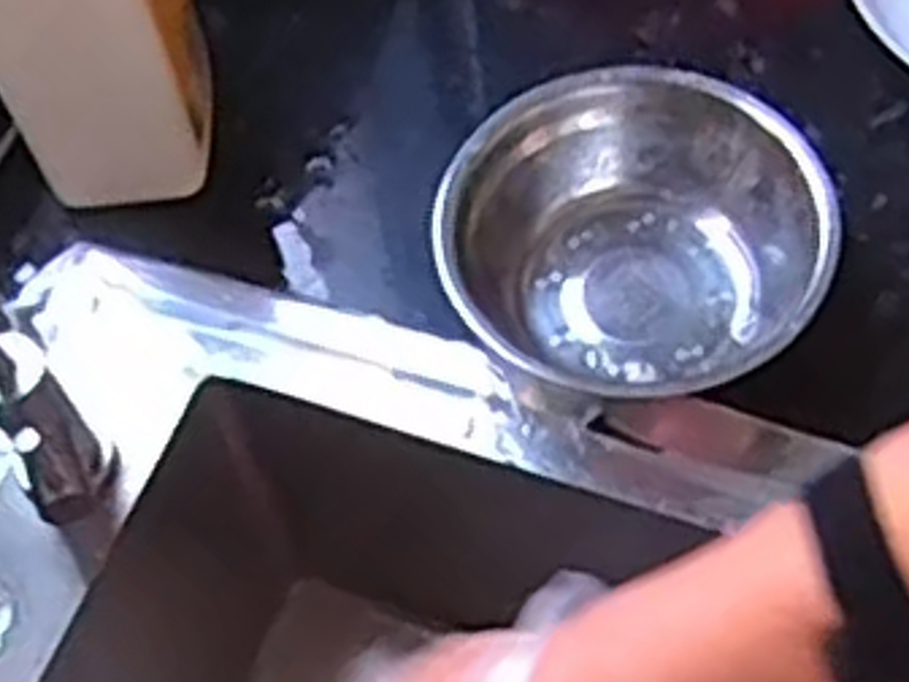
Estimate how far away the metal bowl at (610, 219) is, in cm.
63.4
